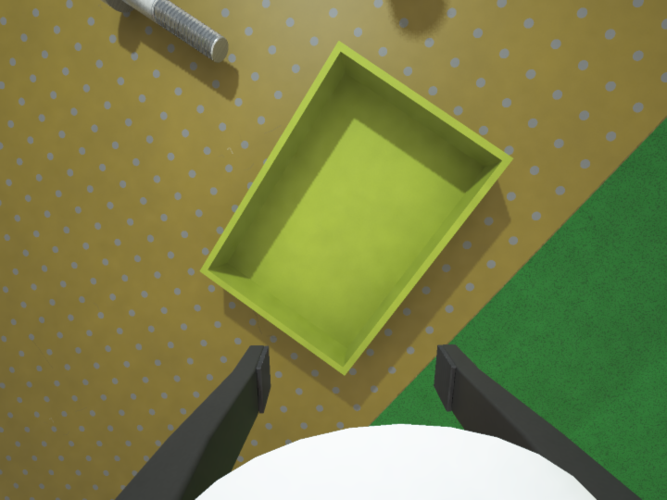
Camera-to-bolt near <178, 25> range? 234 mm
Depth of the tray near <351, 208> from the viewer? 259 mm
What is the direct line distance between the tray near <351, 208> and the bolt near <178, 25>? 194 mm
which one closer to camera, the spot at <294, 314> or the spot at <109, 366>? the spot at <294, 314>
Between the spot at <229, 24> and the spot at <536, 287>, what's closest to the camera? the spot at <229, 24>
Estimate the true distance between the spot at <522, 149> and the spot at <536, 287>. 789 mm
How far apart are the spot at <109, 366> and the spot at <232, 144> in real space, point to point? 262 mm
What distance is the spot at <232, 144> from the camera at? 269 mm
